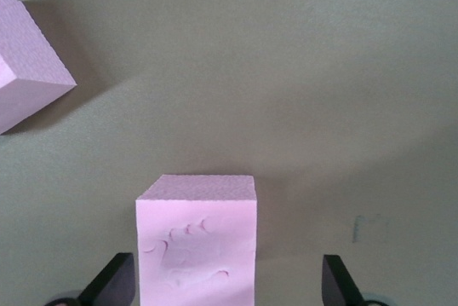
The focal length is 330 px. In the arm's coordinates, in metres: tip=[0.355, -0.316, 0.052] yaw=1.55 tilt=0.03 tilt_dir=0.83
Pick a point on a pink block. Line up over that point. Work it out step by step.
Pink block: at (196, 220)
Going straight down, the gripper lands at: (228, 273)
Error right in the image ≈ -0.016 m
Error up in the image ≈ 0.029 m
Image right, in the arm's axes = (cos(yaw), sin(yaw)) = (cos(1.55), sin(1.55)) = (0.021, 1.000)
Image up, in the arm's axes = (-sin(yaw), cos(yaw)) = (-1.000, 0.021)
Move = error right · image right + error up · image up = -0.016 · (0.021, 1.000) + 0.029 · (-1.000, 0.021) = (-0.029, -0.015) m
New position = tip + move = (0.355, -0.316) + (-0.029, -0.015) = (0.326, -0.331) m
Length of the move = √((-0.029)² + (-0.015)²) = 0.033 m
Lined up before moving (within 0.02 m)? 0.033 ≥ 0.02, so no
